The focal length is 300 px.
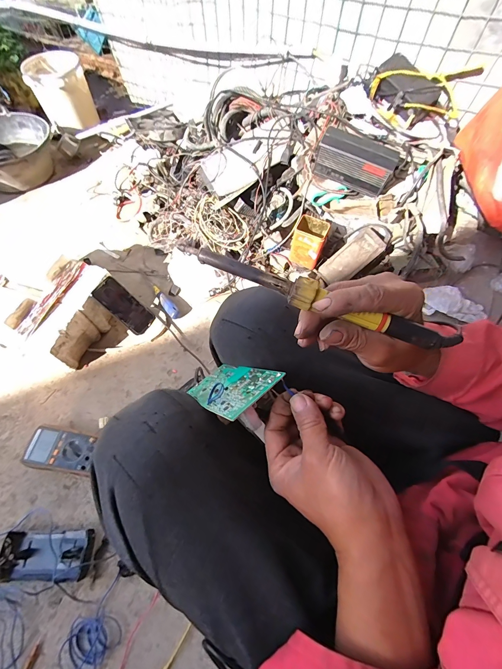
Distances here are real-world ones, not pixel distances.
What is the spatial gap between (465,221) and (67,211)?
4.622 feet

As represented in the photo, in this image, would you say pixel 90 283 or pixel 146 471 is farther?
pixel 90 283

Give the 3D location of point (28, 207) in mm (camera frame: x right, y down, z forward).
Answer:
(-883, -502, 1185)

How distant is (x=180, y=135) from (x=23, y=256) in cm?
74.0

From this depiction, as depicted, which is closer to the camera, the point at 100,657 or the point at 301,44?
the point at 100,657

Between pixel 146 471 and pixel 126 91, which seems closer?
pixel 146 471

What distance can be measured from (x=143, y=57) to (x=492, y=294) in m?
1.536

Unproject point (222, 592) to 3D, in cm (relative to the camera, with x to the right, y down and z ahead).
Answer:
(-2.3, 20.6, 23.9)

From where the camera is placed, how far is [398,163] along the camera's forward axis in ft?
2.403

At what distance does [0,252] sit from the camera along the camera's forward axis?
3.430 feet

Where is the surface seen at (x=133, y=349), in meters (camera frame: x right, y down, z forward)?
(-0.326, 0.043, 0.828)

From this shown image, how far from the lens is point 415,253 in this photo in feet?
2.714

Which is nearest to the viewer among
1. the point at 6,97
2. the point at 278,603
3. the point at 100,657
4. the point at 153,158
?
the point at 278,603

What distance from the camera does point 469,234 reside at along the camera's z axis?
93.8 cm

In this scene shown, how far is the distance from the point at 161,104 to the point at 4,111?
62.1cm

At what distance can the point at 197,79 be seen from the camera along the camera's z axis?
1.183 meters

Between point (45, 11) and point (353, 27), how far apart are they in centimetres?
124.4

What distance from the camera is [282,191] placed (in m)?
0.941

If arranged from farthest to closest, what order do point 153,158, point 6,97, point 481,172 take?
point 6,97 > point 153,158 > point 481,172

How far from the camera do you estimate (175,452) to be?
24.7 cm

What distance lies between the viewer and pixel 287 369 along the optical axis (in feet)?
1.070

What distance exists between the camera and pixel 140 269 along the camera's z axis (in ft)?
3.225

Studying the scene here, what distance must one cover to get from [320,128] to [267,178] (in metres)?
0.196
